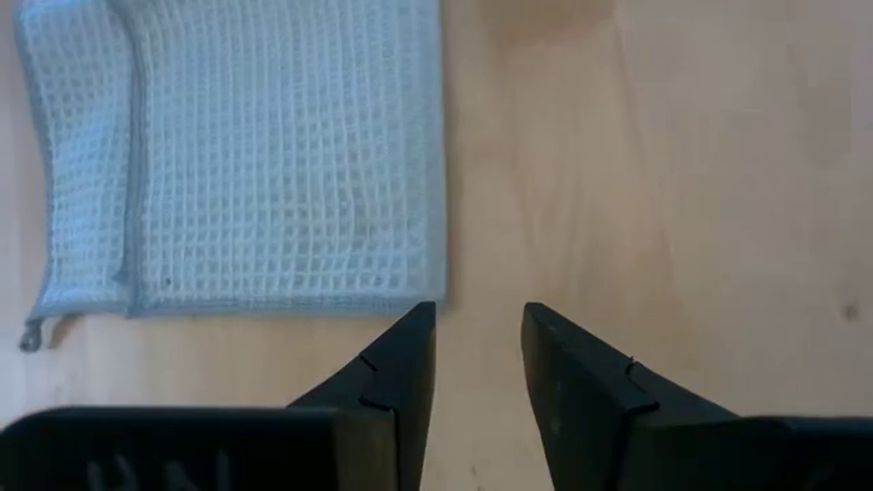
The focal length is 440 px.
Question: The cloth at [238, 115]: nearer than 33 cm to the end effector's fingertips?
Answer: yes

